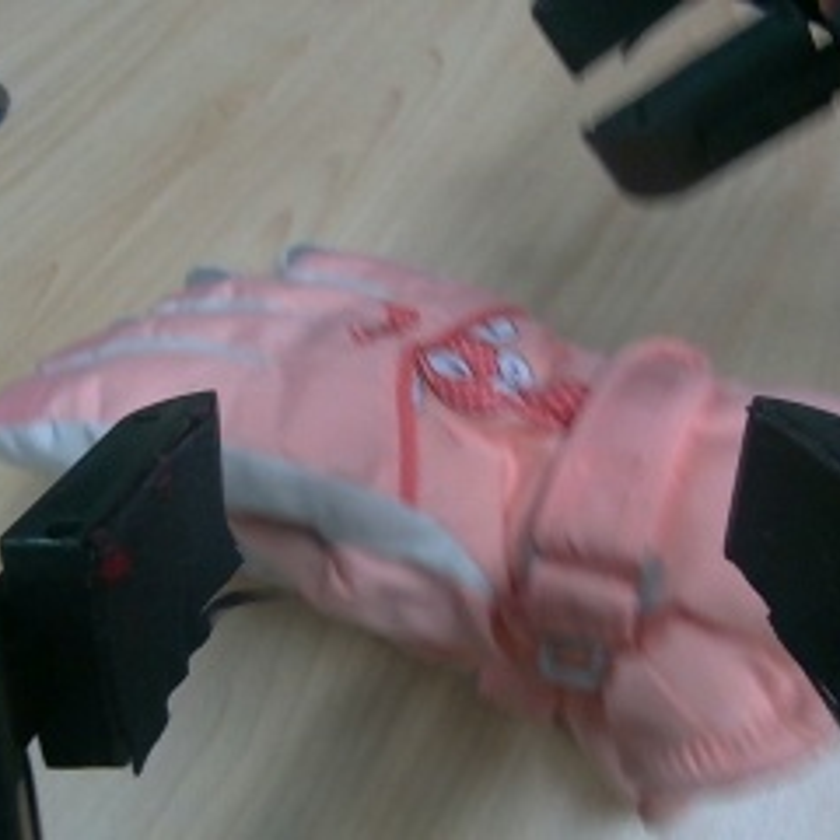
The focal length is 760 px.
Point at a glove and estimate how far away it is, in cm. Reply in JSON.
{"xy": [477, 474], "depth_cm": 15.6}
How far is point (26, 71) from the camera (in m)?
0.35
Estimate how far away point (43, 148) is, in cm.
32.4
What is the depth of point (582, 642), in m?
0.15
